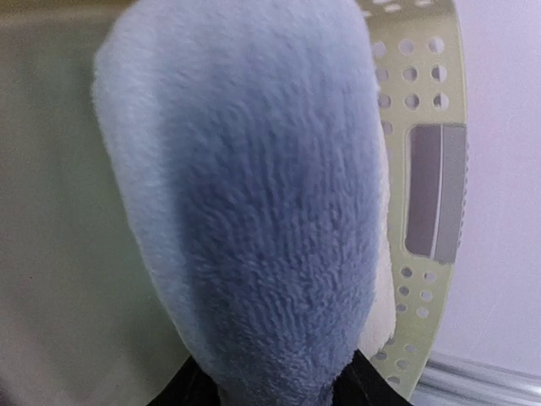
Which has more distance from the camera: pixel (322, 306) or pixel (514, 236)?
Pixel (514, 236).
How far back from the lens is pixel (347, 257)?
Approx. 60mm.
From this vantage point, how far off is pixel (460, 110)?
Approx. 122mm.
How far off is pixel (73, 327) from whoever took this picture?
Approx. 69mm.
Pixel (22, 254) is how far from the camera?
Approx. 57mm.
